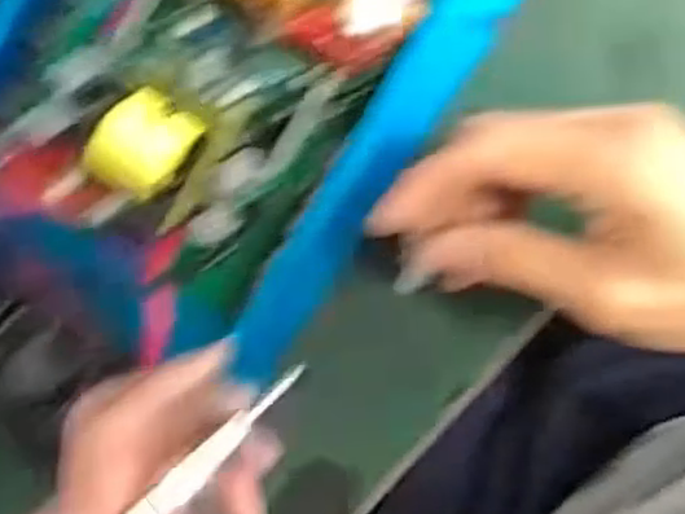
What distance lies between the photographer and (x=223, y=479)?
306 mm

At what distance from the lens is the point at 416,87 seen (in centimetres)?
32.2

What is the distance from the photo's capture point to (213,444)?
0.285m

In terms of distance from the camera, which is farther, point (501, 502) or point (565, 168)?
point (501, 502)

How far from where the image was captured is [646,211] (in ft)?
0.871

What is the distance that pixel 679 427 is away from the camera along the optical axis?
0.464 m

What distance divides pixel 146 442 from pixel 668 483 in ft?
0.964

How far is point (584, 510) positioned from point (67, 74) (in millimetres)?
342

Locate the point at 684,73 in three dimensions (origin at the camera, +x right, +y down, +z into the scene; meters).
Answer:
(0.143, -0.078, 0.367)

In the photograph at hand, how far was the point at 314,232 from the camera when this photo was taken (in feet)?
1.059

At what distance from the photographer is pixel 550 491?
485 mm

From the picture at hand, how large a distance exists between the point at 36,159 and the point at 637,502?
337mm

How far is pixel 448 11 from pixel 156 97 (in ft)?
0.366

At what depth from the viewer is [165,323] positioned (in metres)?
0.344

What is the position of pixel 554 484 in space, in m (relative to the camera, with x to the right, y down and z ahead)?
(0.114, 0.122, 0.484)

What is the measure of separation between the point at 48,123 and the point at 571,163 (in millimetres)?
194

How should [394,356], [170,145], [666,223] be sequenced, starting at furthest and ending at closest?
[394,356] > [170,145] > [666,223]

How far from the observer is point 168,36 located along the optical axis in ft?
1.076

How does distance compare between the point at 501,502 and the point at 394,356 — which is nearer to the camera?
the point at 394,356

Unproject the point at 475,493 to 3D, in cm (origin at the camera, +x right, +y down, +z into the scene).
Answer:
(7.1, 12.5, 47.8)

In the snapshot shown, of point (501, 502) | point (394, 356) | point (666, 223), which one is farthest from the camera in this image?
point (501, 502)

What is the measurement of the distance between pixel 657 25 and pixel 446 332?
158 millimetres

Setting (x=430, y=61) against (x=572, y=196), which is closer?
(x=572, y=196)
